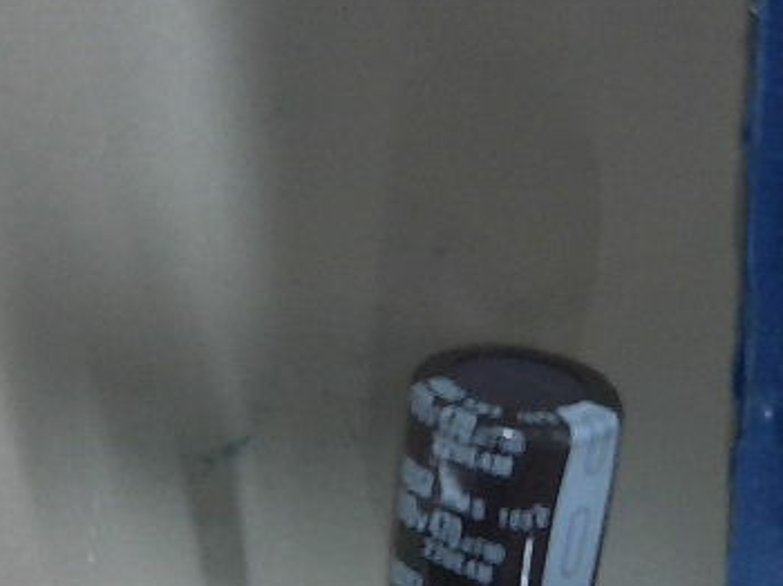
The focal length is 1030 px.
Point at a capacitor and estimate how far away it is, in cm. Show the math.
Position in the image: (511, 428)
Edge pixels: (395, 532), (596, 558)
Size in pixels = √((596 − 395)² + (558 − 532)²) = 203 px
Actual size ≈ 2.9 cm
Distance from the camera = focal length × actual size ÷ size in pixels = 1030 × 2.9 ÷ 203 = 14.7 cm
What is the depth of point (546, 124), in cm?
14.8
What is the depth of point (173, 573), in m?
0.174
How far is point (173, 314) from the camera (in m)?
0.158
